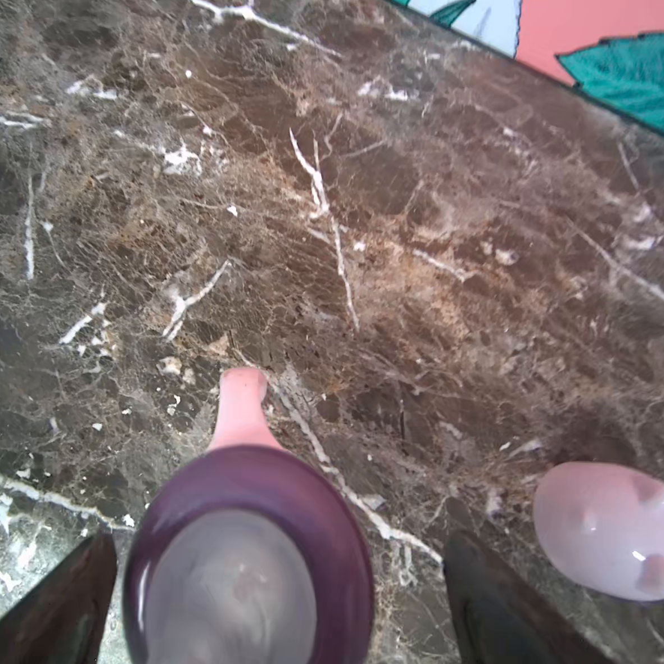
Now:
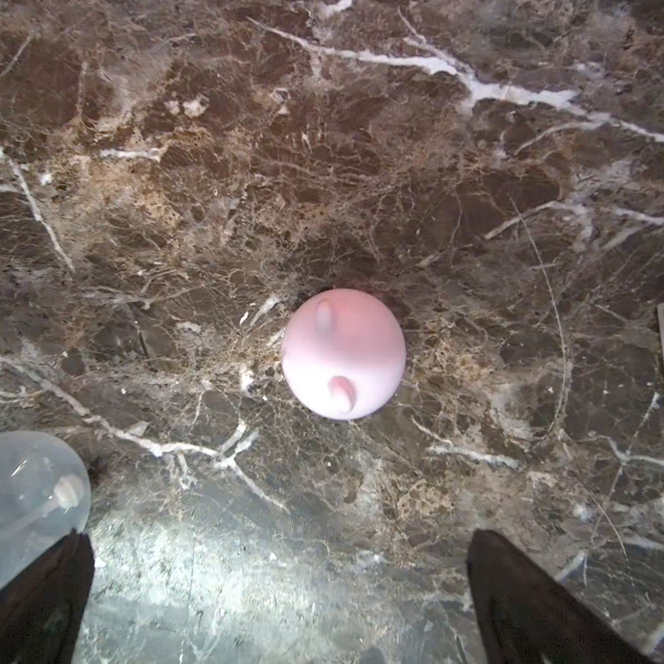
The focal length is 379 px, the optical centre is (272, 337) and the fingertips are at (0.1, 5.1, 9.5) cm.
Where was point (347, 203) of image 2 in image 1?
[619, 394]
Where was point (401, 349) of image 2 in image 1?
out of view
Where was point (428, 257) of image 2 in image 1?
out of view
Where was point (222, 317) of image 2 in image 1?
[484, 435]
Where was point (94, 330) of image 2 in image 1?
[359, 389]
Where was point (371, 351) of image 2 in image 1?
out of view
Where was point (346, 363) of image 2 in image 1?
out of view
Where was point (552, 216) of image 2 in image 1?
out of view
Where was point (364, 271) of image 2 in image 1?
[624, 458]
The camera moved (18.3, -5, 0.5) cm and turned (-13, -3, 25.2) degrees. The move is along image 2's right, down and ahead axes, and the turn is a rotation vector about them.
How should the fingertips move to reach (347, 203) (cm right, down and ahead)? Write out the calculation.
Match in image 1: (619, 394)
Lens distortion: small
Without the rotation = (619, 394) rotated by (13, 3, -25.2) degrees = (643, 139)
Parallax in x = 643 - 347 = 296 px
Pixels from centre = 643 - 272 = 371 px
Depth = (focal length * move right - pixels from centre * move ahead) / parallax = (379 * 18.3 - 371 * 0.5) / 296 = (6935.7 - 185.5) / 296 = 6750.2 / 296 = 22.8 cm
Right of the camera ~ 4.5 cm
Down from the camera ~ -7.5 cm
Offset = (right, down, depth) - fingertips = (4.5, -7.5, 22.8) - (0.1, 5.1, 9.5) = (4.4, -12.6, 13.3) cm
Between the fingers? no
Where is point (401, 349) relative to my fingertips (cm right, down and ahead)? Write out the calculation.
Match in image 1: out of view, so can't triangulate
Estimated depth ~ 18.5 cm
Right of the camera = (x - centre x) * depth / focal length = (401 - 272) * 18.5 / 379 = 6.3 cm
Down from the camera = (y - centre y) * depth / focal length = (349 - 337) * 18.5 / 379 = 0.6 cm
Offset = (right, down, depth) - fingertips = (6.3, 0.6, 18.5) - (0.1, 5.1, 9.5) = (6.2, -4.5, 9.0) cm
Between the fingers? no
